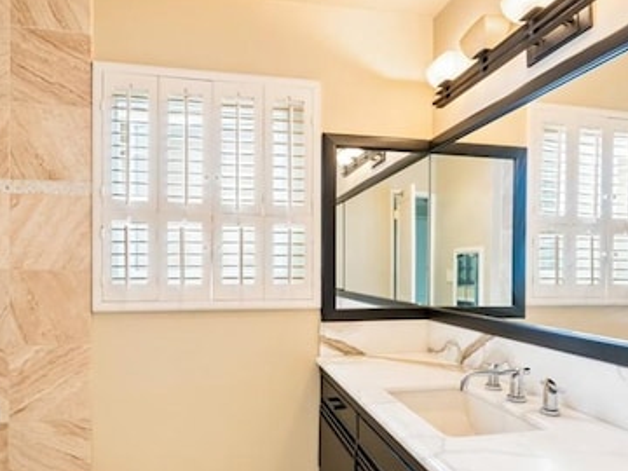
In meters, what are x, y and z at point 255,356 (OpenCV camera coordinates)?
(-0.29, 0.61, 2.17)

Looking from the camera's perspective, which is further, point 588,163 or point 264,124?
point 264,124

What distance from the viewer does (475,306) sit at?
6.64 ft

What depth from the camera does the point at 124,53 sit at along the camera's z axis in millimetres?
2166

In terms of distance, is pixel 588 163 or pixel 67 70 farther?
pixel 67 70

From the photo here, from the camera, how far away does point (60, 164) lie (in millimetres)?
2045

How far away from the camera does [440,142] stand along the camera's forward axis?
2.37 metres

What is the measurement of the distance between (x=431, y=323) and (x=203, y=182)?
53.9 inches

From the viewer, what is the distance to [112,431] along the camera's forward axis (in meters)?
2.01

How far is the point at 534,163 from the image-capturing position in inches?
66.6

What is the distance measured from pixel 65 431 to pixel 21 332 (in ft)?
1.61

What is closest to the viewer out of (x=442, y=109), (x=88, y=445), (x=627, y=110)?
(x=627, y=110)

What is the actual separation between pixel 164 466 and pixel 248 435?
412 mm

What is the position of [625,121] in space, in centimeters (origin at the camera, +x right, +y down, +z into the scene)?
(90, -32, 135)

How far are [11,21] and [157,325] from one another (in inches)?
58.6

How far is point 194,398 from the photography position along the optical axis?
2.10m

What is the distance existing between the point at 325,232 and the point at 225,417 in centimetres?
103

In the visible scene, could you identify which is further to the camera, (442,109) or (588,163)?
(442,109)

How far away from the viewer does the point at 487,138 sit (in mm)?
1988

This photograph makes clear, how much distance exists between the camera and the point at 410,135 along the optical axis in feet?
8.06

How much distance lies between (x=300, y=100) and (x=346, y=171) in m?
0.42

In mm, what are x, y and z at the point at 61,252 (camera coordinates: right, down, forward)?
(-1138, 84, 2016)

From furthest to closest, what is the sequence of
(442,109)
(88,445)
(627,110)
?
1. (442,109)
2. (88,445)
3. (627,110)
